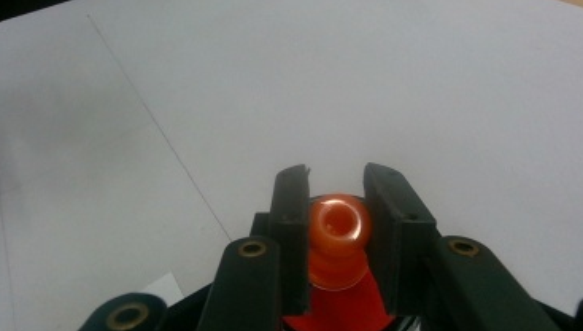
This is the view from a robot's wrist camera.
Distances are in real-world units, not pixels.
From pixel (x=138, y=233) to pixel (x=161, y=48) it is 17.0cm.
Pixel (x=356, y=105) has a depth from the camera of 20.6cm.
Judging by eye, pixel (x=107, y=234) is 16.9cm from the camera.
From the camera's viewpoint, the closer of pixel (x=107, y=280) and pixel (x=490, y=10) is pixel (x=107, y=280).
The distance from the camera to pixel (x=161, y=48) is 27.8cm.
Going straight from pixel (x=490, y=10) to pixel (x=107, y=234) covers 29.7cm.
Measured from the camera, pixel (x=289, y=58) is 24.8cm away.
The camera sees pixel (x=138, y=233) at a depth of 16.7cm.
